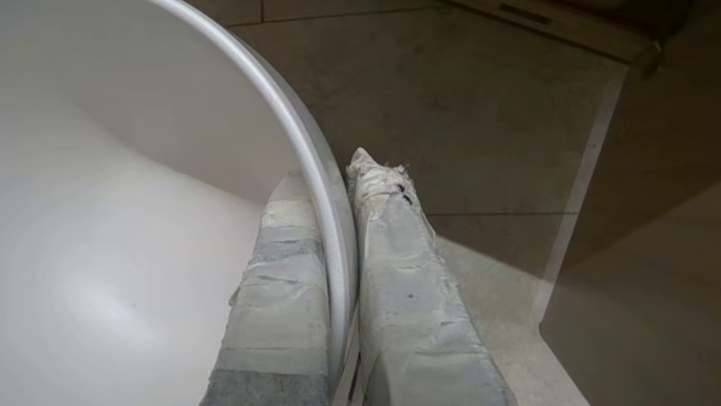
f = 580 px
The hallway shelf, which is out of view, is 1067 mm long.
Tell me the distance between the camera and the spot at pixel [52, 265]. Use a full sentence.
The spot at pixel [52, 265] lies at roughly 15.9 centimetres from the camera.
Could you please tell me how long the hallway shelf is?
1067 mm
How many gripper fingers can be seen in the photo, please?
There are two gripper fingers visible.
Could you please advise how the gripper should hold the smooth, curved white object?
Firmly by its rim
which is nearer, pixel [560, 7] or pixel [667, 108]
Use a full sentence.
Between pixel [560, 7] and pixel [667, 108], the one closer to the camera is pixel [667, 108].
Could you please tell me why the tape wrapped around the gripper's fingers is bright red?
The wrapping on the fingers is actually a pale, greyish white, not bright red.
